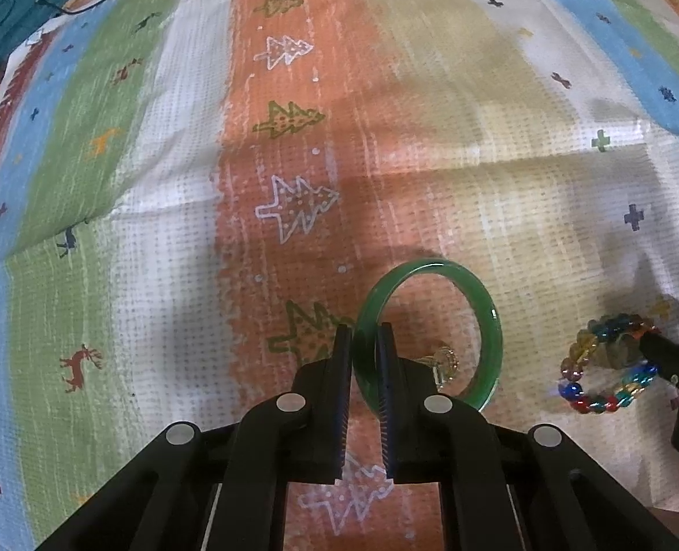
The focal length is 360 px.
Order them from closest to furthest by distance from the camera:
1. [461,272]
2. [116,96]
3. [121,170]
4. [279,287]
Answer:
[461,272] < [279,287] < [121,170] < [116,96]

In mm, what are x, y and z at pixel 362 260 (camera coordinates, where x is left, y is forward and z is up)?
(-11, 163, 7)

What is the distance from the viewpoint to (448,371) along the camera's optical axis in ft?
0.480

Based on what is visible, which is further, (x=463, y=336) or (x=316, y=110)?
(x=316, y=110)

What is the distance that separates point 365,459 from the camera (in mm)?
136

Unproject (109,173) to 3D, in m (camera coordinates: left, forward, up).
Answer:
(0.152, 0.191, 0.063)

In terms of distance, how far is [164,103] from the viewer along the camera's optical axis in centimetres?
20.7

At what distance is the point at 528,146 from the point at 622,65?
17.5 centimetres

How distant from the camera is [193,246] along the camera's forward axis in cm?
16.9

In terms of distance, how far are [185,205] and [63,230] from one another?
0.324 ft

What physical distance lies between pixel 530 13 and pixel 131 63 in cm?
35.5

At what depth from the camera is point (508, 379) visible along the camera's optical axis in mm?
143

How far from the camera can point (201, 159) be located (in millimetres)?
186

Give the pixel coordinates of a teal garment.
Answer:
(4,7)

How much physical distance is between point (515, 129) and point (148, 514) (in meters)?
0.229

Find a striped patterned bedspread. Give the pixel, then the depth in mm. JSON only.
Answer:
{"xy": [298, 112], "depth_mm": 195}

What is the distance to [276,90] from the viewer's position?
0.661 ft

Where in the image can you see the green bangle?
[492,331]

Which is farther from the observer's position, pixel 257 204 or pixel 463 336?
pixel 257 204

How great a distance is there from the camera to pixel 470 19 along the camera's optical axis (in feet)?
0.701
